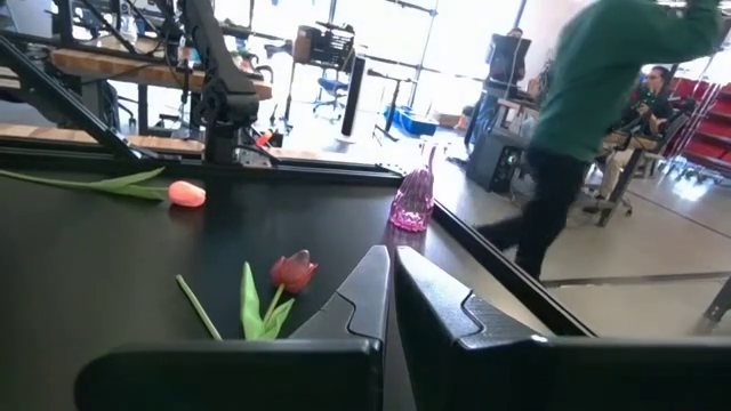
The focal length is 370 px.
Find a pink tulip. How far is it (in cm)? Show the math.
Location: (186, 194)
Edge pixels: (169, 189), (203, 200)
Span in the image = √((203 − 169)² + (200 − 189)²) = 36 px
Actual span ≈ 4.6 cm
Depth = focal length × actual span / span in the image = 370 × 4.6 / 36 = 47.3 cm
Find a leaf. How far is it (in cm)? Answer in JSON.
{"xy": [252, 323], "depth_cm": 32.6}
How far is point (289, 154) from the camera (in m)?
0.786
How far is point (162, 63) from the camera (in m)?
1.470
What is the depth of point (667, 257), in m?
2.896
